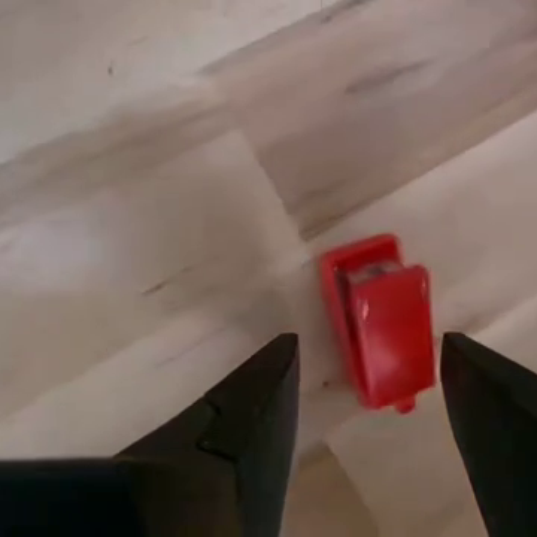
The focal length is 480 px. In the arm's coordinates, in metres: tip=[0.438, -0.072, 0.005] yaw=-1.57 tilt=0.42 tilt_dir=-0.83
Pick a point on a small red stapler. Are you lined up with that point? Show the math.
Small red stapler: pixel (381, 328)
Going straight down, the gripper lands at: (377, 350)
Offset right in the image ~ -0.002 m
Offset up in the image ~ 0.006 m
Image right, in the arm's axes = (cos(yaw), sin(yaw)) = (cos(-1.57), sin(-1.57)) = (0.001, -1.000)
Image up, in the arm's axes = (-sin(yaw), cos(yaw)) = (1.000, 0.001)
Move = offset right * image right + offset up * image up = -0.002 * (0.001, -1.000) + 0.006 * (1.000, 0.001) = (0.006, 0.002) m
Target = tip + move = (0.438, -0.072) + (0.006, 0.002) = (0.444, -0.070) m
Length of the move = sqrt(0.006**2 + 0.002**2) = 0.006 m
Lined up (within 0.02 m)? 0.006 < 0.02, so yes
